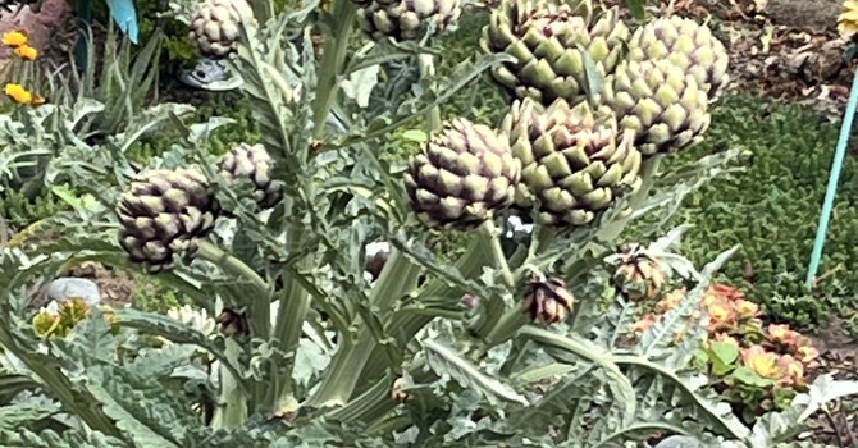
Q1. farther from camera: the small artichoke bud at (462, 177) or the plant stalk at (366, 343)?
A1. plant stalk

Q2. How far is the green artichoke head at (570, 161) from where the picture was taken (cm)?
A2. 162.8

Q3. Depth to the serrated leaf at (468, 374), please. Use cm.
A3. 175.5

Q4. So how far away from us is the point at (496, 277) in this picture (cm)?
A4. 171.6

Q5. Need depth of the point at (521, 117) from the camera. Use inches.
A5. 65.6

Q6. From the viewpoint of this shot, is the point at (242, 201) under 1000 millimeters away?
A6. Nope

